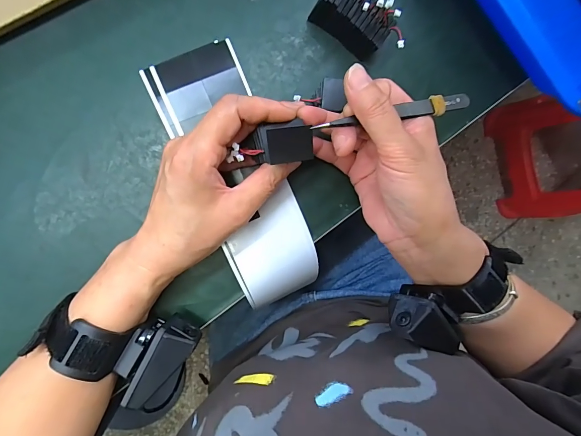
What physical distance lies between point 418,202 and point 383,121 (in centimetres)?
5.5

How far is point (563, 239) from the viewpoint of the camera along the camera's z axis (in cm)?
112.9

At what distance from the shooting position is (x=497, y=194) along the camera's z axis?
42.79 inches

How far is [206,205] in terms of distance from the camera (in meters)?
0.217

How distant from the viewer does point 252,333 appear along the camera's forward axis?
44.8 cm

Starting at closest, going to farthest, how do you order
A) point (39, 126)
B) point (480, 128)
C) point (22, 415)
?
point (22, 415) → point (39, 126) → point (480, 128)

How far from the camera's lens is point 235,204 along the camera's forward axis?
0.224m

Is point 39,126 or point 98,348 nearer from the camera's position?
point 98,348

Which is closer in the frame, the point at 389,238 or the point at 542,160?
the point at 389,238

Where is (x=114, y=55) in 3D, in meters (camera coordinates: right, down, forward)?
(-0.136, -0.125, 0.259)

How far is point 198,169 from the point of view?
0.203m

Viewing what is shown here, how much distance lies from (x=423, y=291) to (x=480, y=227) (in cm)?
98.1

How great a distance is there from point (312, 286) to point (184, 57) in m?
0.321

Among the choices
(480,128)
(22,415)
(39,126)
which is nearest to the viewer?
(22,415)

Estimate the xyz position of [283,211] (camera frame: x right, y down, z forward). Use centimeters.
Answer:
(-0.6, -0.5, 28.1)

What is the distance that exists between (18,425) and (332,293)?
0.328 meters

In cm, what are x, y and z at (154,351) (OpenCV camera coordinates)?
(-9.6, 9.5, 23.9)

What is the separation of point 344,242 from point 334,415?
0.246 m

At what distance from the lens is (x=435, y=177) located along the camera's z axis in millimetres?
211

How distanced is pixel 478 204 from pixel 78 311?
1.154 meters

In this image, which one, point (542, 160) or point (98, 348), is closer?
point (98, 348)

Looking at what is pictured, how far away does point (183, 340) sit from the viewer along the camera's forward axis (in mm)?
243

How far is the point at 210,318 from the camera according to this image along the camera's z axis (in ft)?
0.923
